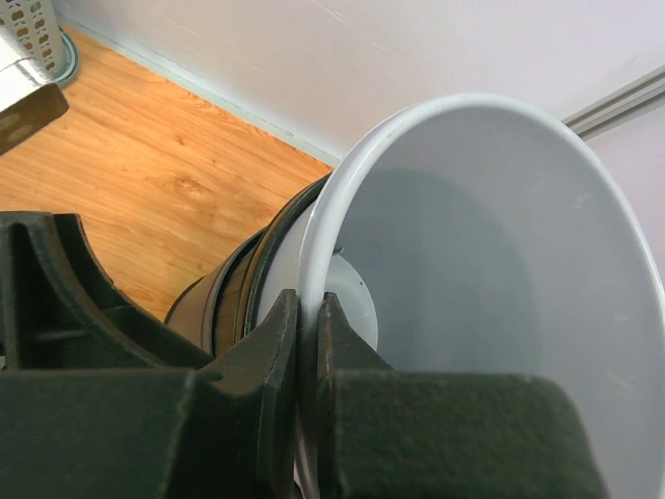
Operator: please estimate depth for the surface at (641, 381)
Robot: about 7.7 inches
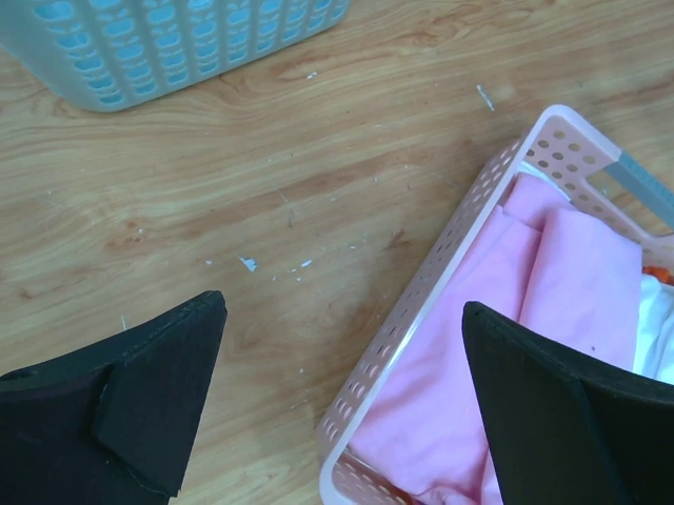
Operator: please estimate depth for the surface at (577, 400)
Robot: about 3.0 inches
